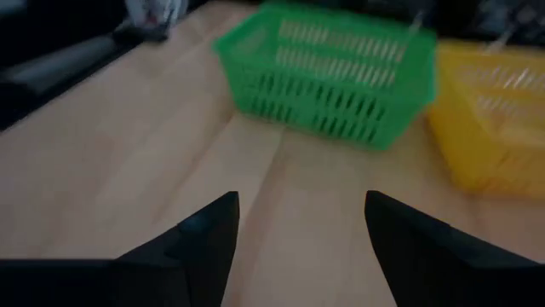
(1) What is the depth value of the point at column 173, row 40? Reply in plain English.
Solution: The point at column 173, row 40 sits about 327 mm away.
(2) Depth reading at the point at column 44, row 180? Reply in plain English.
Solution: Approximately 172 mm.
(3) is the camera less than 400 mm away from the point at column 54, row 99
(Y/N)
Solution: Y.
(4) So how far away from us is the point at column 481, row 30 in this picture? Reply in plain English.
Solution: Somewhere near 371 mm.
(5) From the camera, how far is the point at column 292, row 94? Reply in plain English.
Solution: Roughly 197 mm from the viewpoint.
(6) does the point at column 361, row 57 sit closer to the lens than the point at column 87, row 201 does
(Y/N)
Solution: N.
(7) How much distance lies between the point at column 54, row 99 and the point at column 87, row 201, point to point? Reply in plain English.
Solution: approx 124 mm
